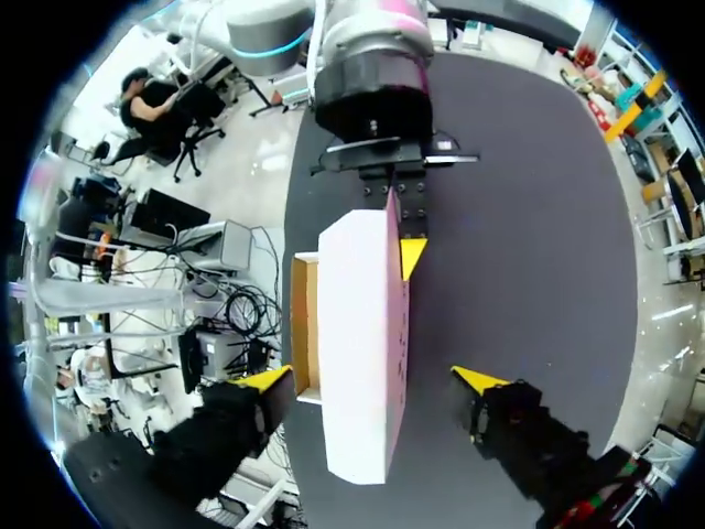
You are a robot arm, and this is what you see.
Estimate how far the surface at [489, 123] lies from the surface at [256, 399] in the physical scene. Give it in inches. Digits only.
18.5
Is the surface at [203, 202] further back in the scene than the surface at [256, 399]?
yep
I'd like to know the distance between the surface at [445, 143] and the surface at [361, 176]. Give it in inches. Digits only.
2.8
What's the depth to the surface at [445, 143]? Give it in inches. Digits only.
5.9
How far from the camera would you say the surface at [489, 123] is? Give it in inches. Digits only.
11.6
